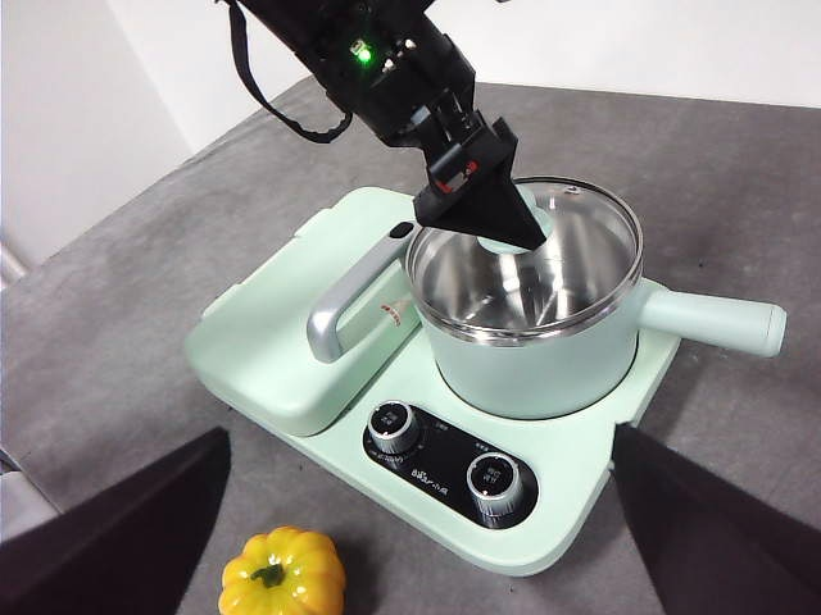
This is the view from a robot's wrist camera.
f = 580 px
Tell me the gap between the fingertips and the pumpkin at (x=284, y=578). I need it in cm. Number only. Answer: 30
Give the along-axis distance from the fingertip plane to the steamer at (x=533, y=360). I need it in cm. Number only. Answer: 21
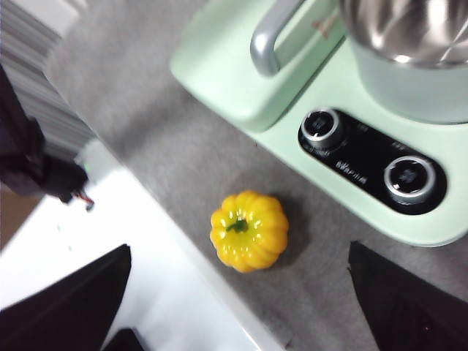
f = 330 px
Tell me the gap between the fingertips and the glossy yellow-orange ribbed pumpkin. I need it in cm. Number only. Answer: 20
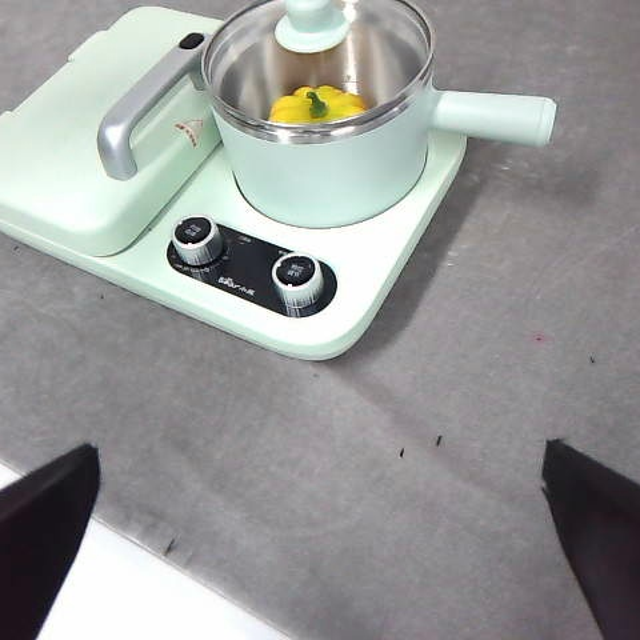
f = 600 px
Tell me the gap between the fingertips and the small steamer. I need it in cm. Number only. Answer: 29
